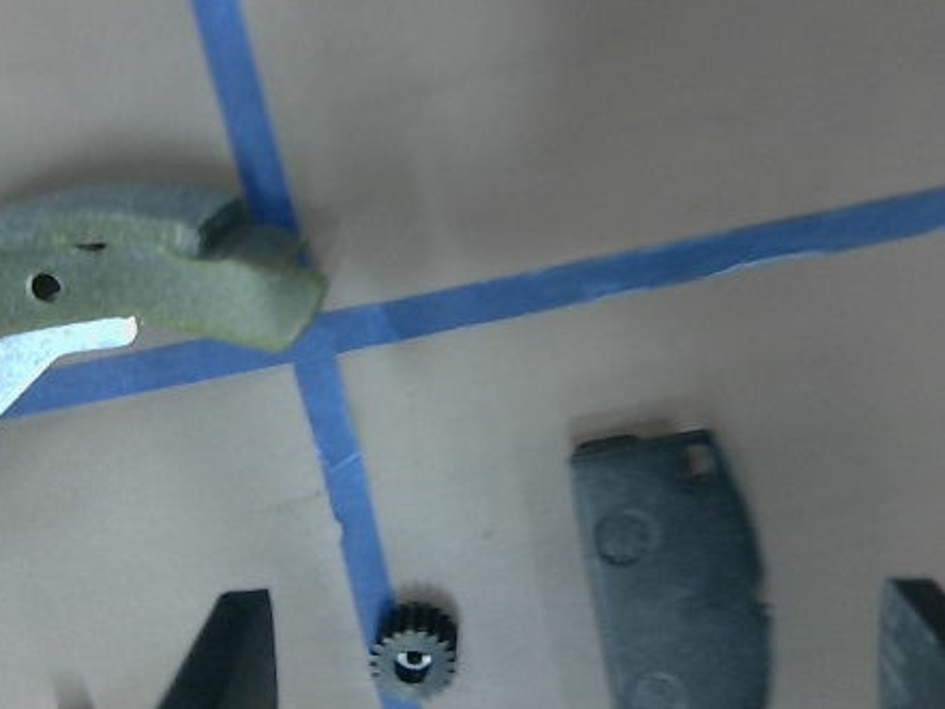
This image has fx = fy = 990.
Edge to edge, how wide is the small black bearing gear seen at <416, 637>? about 2.0 centimeters
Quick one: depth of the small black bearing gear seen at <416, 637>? about 23.7 centimeters
